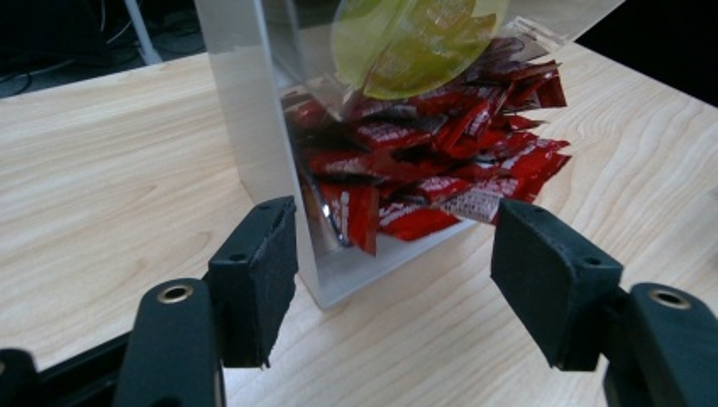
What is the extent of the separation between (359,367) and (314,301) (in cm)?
4.6

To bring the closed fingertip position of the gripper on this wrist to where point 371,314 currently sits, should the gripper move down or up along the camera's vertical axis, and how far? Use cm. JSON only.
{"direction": "down", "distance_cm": 5.7}

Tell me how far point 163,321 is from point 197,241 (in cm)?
19.4

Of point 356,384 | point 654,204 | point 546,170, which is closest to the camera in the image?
point 546,170

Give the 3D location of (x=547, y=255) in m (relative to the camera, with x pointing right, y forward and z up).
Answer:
(0.040, 0.078, -0.011)

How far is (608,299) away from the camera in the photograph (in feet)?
0.228

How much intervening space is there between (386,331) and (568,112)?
303mm

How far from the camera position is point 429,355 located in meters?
0.202

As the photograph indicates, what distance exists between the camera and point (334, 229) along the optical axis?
0.156 meters

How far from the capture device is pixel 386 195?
0.147 metres

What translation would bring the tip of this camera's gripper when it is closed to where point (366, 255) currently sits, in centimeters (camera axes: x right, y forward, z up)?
(-0.5, 12.6, -2.6)

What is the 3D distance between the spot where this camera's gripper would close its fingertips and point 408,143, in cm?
3.8

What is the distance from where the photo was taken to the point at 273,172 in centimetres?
18.4

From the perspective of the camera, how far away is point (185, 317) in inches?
2.41

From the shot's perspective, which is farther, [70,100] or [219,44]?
[70,100]

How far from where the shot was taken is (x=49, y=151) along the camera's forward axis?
0.284 m

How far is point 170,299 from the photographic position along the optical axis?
6.6 centimetres

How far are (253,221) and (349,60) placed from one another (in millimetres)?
53

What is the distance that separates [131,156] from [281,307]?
0.860 feet

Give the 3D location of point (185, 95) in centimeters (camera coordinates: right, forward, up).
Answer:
(-16.4, 34.5, 10.2)

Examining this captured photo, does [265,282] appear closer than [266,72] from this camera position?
Yes

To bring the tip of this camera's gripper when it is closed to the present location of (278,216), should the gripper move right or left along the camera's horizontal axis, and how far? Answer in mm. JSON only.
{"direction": "left", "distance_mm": 30}

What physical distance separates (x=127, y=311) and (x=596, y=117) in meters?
0.431

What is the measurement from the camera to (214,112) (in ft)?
1.085

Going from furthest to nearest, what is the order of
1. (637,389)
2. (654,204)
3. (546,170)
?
(654,204) > (546,170) > (637,389)

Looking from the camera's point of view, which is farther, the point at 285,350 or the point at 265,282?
the point at 285,350

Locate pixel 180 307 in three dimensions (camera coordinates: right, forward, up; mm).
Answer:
(-31, 64, -18)
